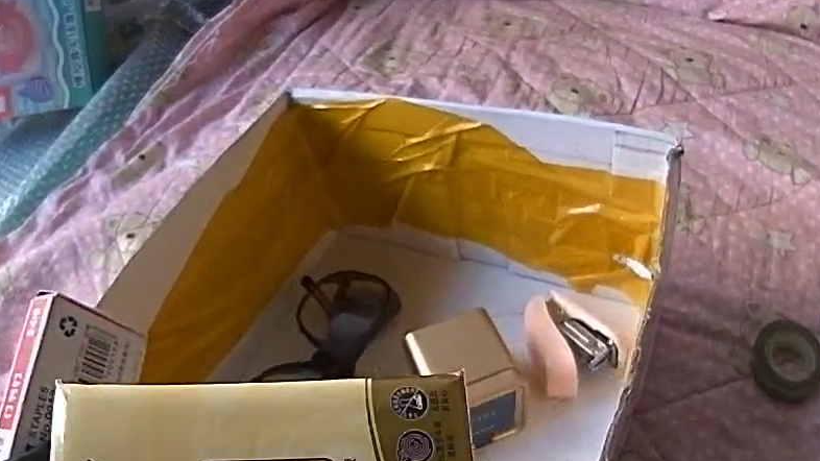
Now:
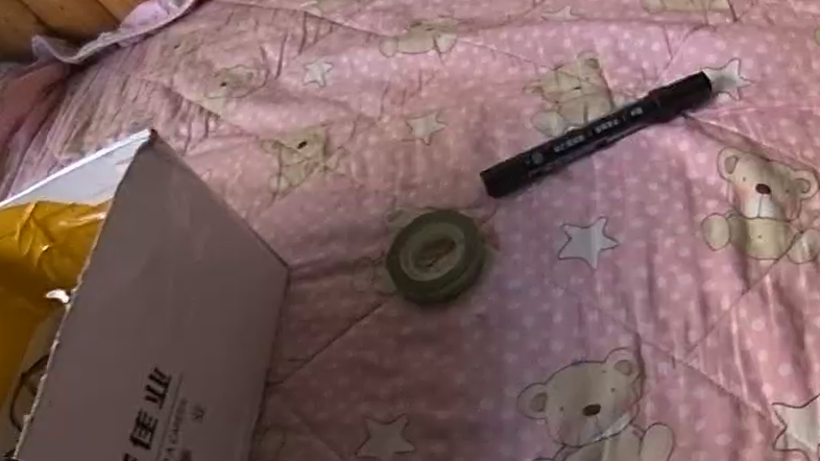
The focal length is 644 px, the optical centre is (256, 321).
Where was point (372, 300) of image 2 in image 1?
[730, 373]
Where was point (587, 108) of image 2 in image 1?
out of view
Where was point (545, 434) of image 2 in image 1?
out of view
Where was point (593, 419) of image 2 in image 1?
out of view
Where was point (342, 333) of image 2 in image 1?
[704, 390]
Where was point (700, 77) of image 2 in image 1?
out of view
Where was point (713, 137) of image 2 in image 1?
out of view
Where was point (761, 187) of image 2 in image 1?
out of view
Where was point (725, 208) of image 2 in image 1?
out of view
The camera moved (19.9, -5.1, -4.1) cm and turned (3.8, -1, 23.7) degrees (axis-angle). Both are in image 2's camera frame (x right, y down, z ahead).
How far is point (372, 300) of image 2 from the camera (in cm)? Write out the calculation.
In image 1: (730, 373)
Lens distortion: too large to triangulate
Depth ≈ 31.5 cm
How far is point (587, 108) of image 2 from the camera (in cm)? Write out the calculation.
In image 1: out of view, so can't triangulate
Depth ≈ 28.9 cm
